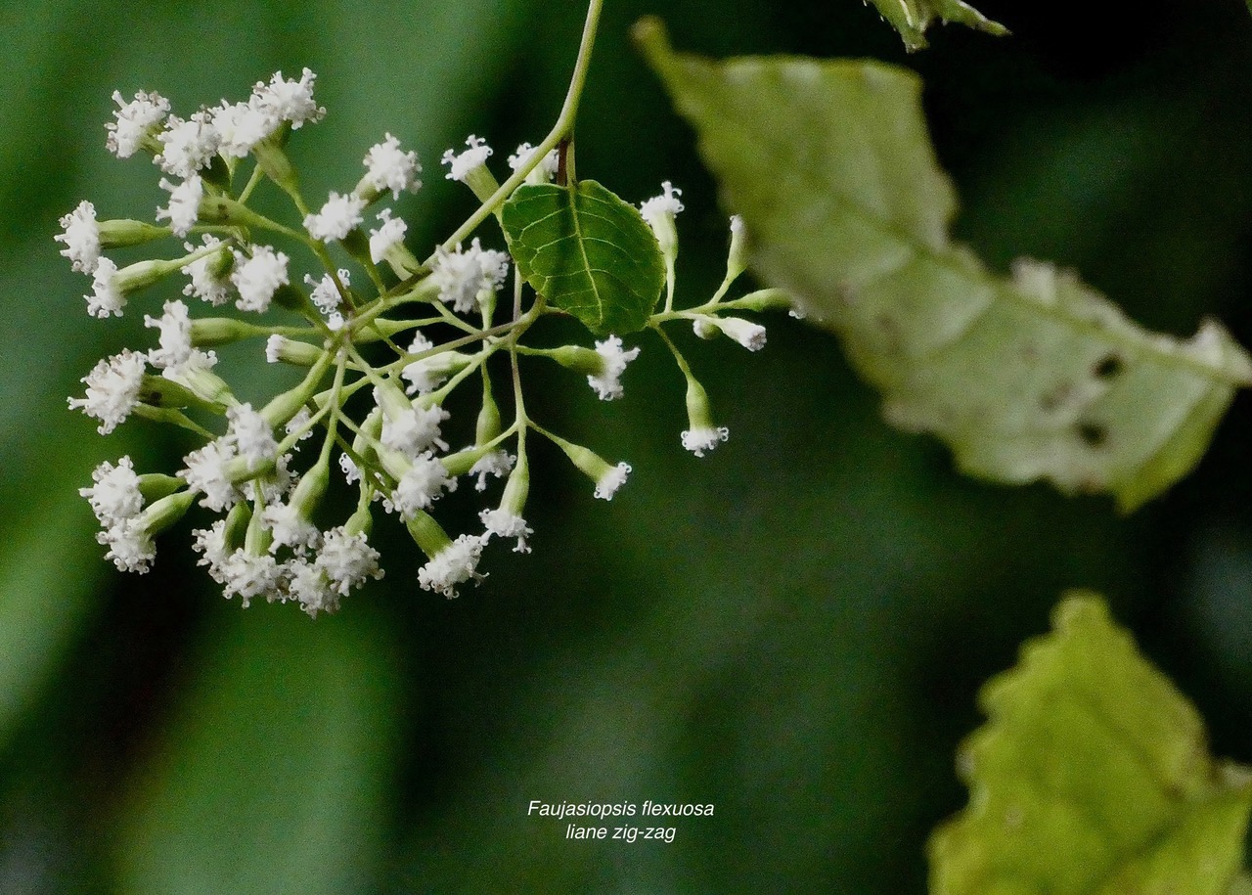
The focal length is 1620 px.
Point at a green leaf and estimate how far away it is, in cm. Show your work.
Pixel: (586, 253)
Edge pixels: (514, 192), (651, 311)
Apparent size = sqrt((651 - 514)**2 + (311 - 192)**2) = 181 px
Physical size ~ 1.5 cm
Distance = focal length * physical size / apparent size = 1620 * 1.5 / 181 = 13.4 cm
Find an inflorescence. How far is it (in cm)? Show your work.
Pixel: (342, 349)
Edge pixels: (86, 299), (723, 439)
Apparent size = sqrt((723 - 86)**2 + (439 - 299)**2) = 652 px
Physical size ~ 5.8 cm
Distance = focal length * physical size / apparent size = 1620 * 5.8 / 652 = 14.4 cm
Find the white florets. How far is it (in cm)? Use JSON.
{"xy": [111, 389], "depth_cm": 14.9}
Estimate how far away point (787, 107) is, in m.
0.080
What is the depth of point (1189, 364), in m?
0.086
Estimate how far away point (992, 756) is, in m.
0.081
